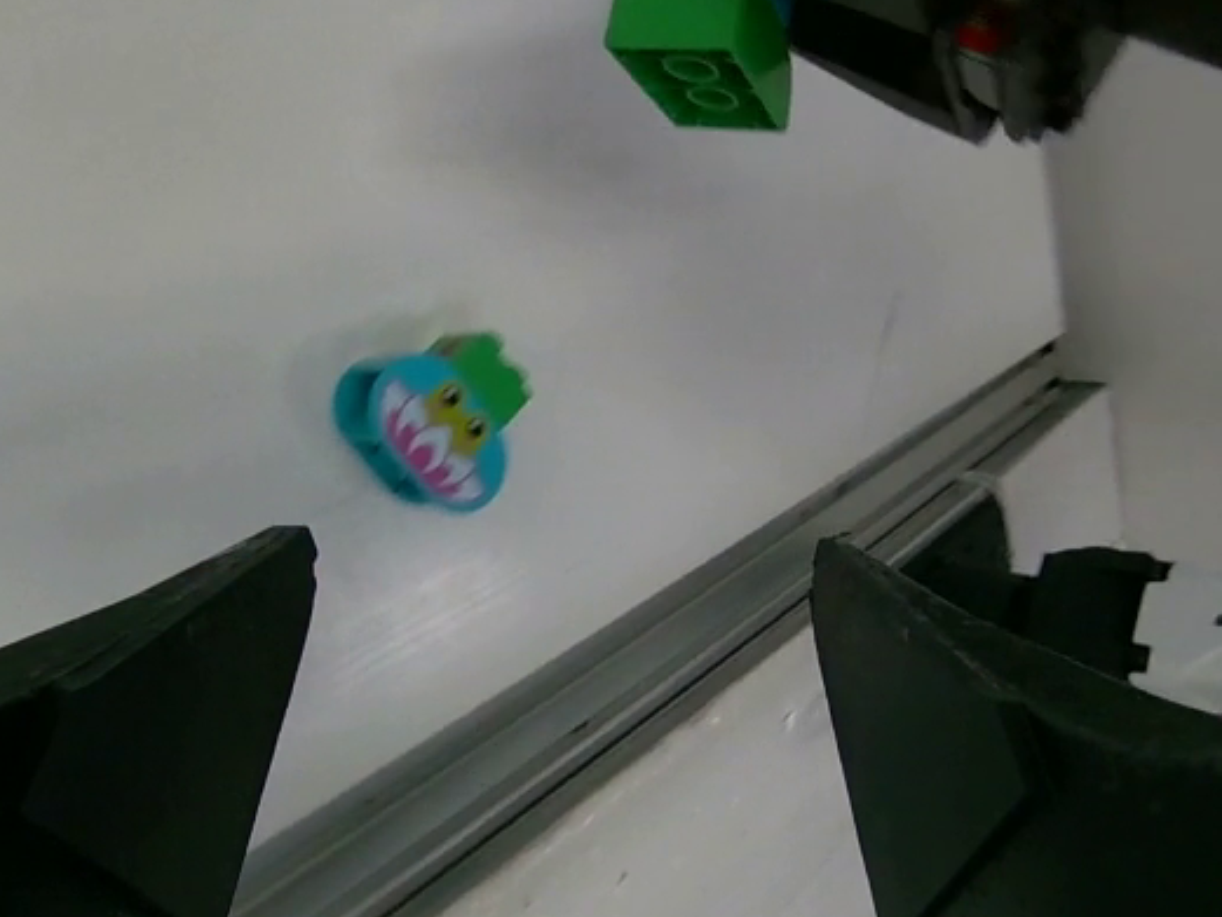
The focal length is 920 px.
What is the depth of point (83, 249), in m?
0.278
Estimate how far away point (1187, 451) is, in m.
0.715
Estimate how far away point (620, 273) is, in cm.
41.5
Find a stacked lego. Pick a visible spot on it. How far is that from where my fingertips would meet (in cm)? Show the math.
Where the fingertips would meet: at (555, 557), depth ≈ 14.9 cm
Stacked lego: at (702, 43), depth ≈ 19.7 cm
Ahead = object depth − fingertip depth = 19.7 − 14.9 = 4.8 cm
Right of the fingertips ≈ 3.0 cm
Down from the fingertips ≈ -10.5 cm
Straight-line distance = √(ahead² + right² + down²) = √(4.8² + 3.0² + (-10.5)²) = 11.9 cm
